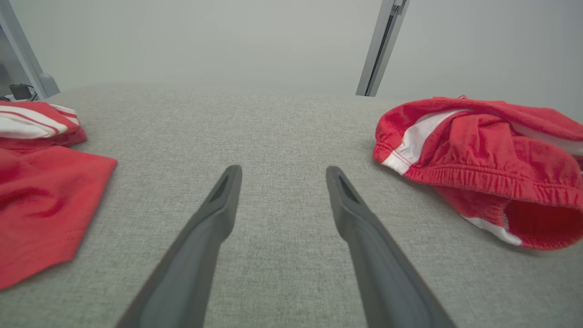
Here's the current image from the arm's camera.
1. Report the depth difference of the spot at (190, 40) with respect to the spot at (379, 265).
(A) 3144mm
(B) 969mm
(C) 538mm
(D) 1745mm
C
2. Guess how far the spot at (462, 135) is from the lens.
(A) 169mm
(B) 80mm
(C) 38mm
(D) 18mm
A
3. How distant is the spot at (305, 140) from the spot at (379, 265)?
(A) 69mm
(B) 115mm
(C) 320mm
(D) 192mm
D
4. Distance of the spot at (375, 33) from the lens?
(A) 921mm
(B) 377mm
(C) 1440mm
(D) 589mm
D
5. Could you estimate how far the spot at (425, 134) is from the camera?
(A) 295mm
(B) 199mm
B
